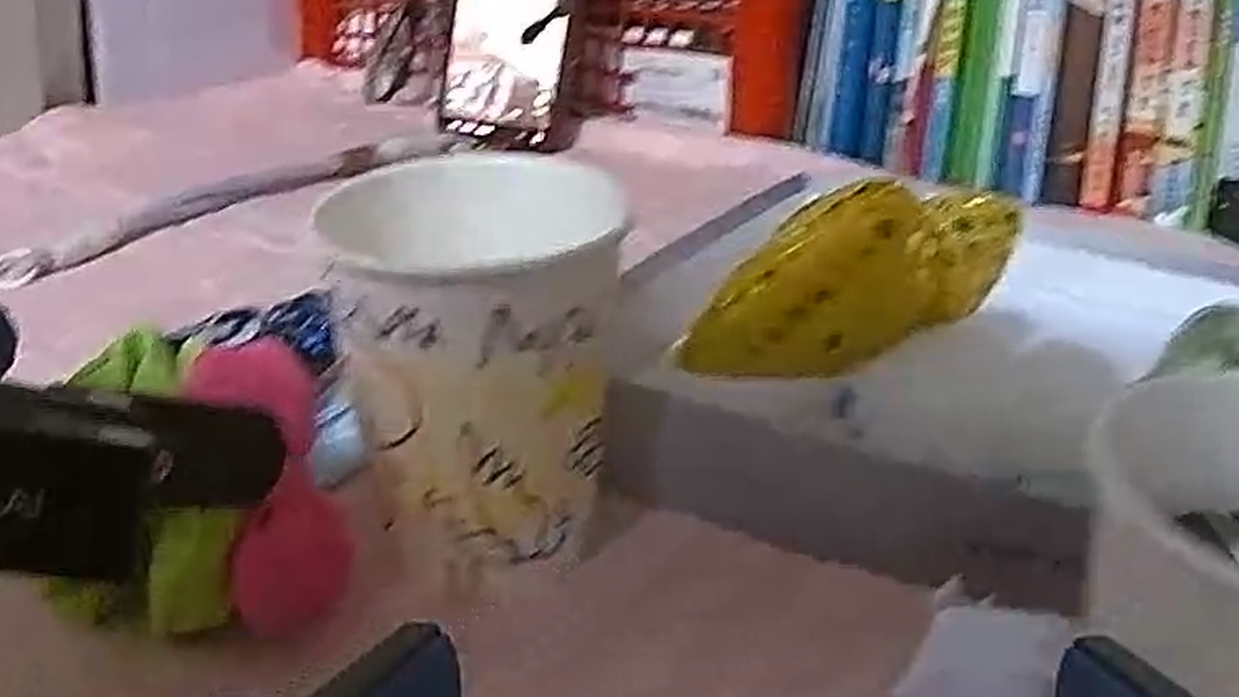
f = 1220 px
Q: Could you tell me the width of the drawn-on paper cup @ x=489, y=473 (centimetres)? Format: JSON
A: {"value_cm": 5.9}
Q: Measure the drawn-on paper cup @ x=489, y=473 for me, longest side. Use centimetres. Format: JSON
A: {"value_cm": 10.5}
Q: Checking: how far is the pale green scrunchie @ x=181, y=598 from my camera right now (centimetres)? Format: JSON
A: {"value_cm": 24.0}
